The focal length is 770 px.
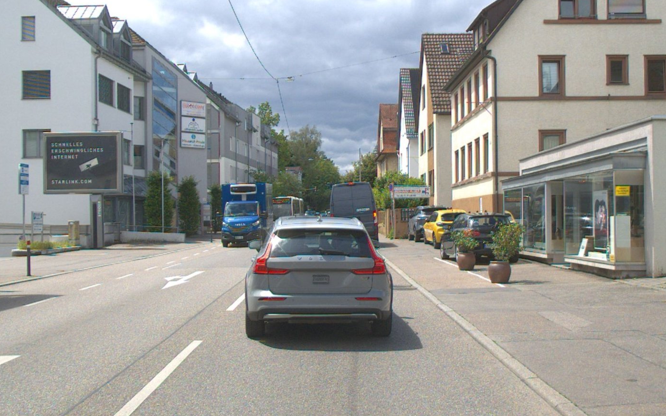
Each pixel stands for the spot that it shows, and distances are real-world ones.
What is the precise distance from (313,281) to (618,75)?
25855 millimetres

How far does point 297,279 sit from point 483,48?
23870mm

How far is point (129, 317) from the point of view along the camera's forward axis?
11.5 meters

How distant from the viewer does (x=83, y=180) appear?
3745 centimetres

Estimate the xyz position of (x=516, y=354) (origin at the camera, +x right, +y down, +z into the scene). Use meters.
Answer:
(1.99, 1.52, 8.32)

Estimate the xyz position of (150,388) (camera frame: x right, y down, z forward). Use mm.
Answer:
(-1631, 1536, 6914)

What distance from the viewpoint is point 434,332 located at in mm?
10158

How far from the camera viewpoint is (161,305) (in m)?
13.2

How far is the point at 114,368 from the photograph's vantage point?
7802mm

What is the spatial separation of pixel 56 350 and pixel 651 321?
7581 mm

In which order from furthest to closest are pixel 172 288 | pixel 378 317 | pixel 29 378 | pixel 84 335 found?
1. pixel 172 288
2. pixel 84 335
3. pixel 378 317
4. pixel 29 378

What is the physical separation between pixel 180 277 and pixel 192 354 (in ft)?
35.3

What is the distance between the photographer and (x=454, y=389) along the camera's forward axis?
6.90 metres

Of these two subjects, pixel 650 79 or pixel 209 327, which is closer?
pixel 209 327

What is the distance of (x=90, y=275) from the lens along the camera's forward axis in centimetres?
2134

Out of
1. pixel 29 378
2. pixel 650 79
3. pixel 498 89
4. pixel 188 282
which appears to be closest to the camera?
pixel 29 378

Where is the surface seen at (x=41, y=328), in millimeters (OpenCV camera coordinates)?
(-4017, 1589, 10673)

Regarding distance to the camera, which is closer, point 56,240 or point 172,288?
point 172,288

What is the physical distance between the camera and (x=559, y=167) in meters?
22.1

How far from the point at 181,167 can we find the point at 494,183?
29923 mm

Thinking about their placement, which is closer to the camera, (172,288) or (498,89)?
(172,288)

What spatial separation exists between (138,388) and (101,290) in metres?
9.94

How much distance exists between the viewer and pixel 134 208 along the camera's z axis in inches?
2005
